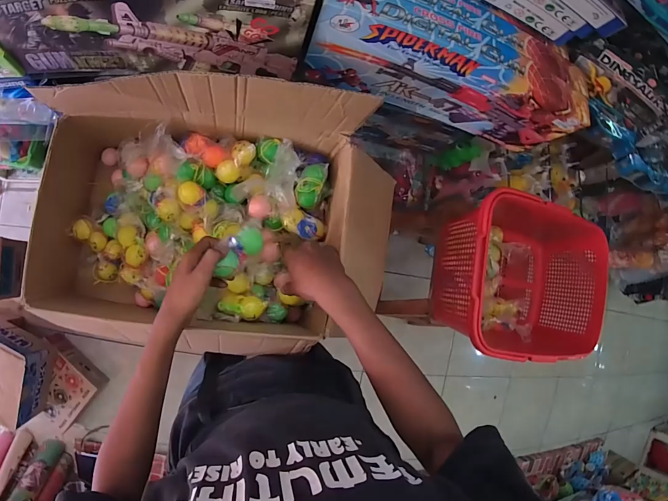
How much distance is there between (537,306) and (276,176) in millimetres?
738

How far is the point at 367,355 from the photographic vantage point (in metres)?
0.428

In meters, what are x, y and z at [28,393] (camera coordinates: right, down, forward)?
(-0.950, 0.449, 0.849)

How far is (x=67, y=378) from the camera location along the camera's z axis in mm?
1048

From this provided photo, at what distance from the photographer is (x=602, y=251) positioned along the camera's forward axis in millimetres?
694

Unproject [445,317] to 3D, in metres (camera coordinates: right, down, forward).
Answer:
(0.247, 0.140, 0.796)

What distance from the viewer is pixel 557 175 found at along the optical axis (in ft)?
2.938

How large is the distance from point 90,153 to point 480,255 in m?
0.705

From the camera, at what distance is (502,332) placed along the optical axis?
0.781 meters

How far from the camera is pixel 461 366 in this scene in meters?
1.579

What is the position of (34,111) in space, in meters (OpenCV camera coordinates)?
(-0.666, -0.349, 0.635)

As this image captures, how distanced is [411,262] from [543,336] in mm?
903

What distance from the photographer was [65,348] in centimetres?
107.9

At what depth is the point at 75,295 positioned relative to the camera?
59.7cm

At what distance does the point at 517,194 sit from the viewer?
0.655m

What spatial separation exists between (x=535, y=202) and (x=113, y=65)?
76.1 centimetres
